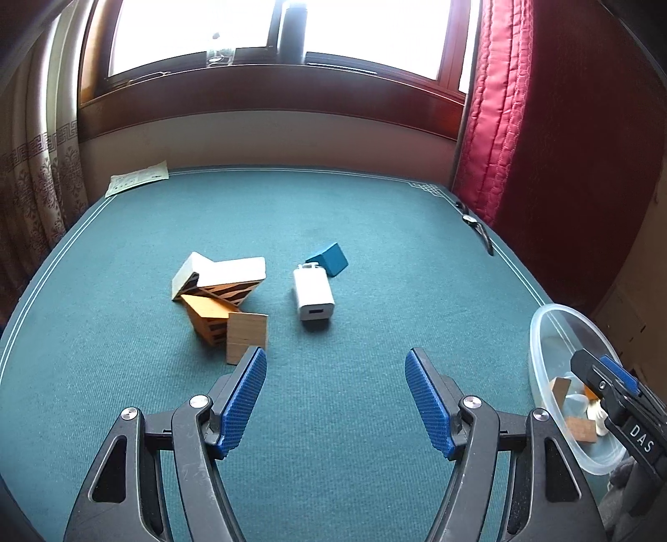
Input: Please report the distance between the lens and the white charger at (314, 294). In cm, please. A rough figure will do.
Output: 21
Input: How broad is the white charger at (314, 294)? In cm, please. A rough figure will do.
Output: 3
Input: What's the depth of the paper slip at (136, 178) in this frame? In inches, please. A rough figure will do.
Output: 15
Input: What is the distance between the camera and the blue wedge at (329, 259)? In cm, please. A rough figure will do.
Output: 26
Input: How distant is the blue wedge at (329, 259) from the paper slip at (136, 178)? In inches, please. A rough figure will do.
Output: 18
